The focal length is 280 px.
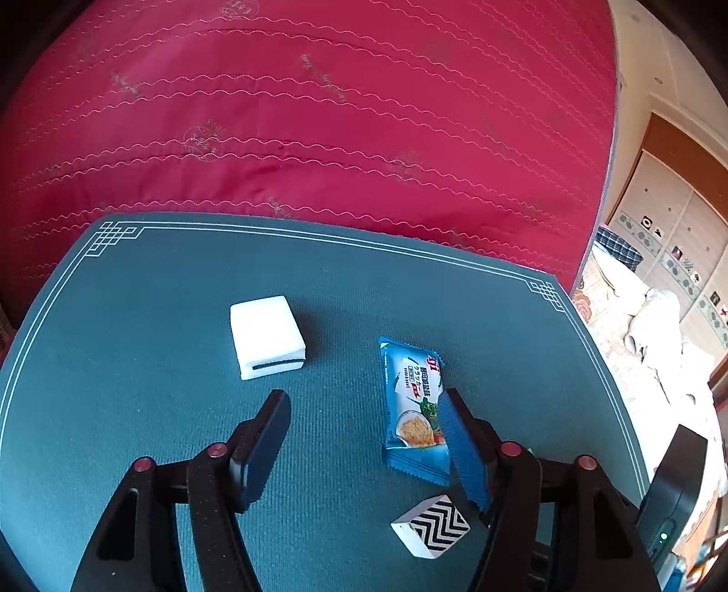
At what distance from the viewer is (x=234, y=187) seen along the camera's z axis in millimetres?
343

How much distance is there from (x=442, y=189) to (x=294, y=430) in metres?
0.412

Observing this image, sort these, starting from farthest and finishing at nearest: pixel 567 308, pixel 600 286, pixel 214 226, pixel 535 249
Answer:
1. pixel 600 286
2. pixel 535 249
3. pixel 567 308
4. pixel 214 226

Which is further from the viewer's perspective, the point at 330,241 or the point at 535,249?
the point at 535,249

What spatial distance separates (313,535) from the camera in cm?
12.2

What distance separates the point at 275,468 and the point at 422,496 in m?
0.095

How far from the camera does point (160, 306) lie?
19.1 cm

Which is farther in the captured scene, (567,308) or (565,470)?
(567,308)

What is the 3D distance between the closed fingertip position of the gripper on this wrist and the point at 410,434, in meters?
0.056

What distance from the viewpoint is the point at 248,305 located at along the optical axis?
0.613 ft

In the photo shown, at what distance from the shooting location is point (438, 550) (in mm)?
107

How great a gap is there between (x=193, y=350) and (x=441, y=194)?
414 mm

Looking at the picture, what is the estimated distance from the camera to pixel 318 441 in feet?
0.538

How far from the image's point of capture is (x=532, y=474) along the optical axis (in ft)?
0.199

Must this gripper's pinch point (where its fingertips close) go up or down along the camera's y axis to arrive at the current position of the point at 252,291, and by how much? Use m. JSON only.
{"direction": "up", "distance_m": 0.058}

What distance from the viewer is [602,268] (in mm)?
720

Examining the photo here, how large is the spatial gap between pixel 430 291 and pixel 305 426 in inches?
7.74

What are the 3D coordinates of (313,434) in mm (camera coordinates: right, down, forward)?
(-32, 74, 166)

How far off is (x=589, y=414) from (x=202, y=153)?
0.604m

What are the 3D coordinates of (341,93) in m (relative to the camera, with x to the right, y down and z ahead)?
(-0.031, -0.314, 0.296)

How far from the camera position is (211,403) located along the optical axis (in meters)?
0.158

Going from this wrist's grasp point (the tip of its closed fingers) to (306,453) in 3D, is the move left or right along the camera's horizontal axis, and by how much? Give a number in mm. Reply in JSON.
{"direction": "left", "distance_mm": 35}

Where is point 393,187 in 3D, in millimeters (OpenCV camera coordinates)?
(46, -202, 396)

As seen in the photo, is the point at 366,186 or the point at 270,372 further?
the point at 366,186

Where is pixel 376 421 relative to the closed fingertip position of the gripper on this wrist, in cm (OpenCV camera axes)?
(0.9, 3.7, 5.4)

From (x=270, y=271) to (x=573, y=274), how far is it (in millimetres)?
753

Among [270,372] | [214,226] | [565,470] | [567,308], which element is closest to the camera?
[565,470]
